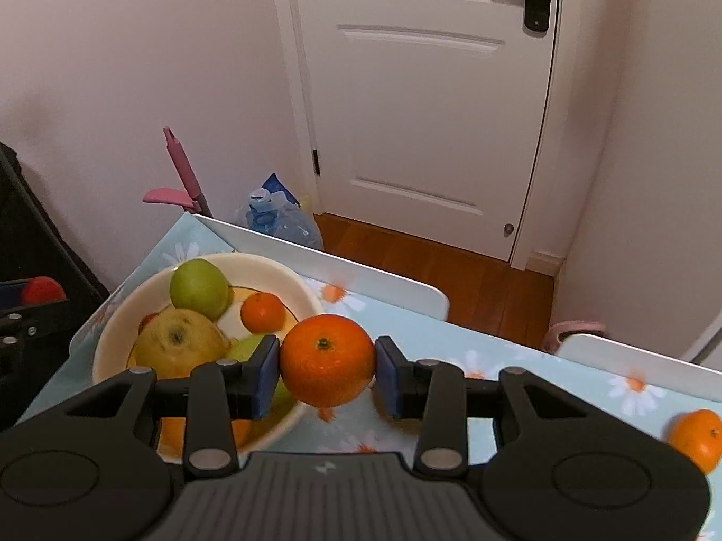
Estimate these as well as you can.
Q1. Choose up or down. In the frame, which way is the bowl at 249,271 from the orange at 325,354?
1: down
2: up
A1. 2

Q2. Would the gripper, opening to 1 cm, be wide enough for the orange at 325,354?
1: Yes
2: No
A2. 2

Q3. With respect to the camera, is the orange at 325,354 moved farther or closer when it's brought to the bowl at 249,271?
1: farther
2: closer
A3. 1

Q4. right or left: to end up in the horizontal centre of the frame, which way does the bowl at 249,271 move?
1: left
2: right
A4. 2

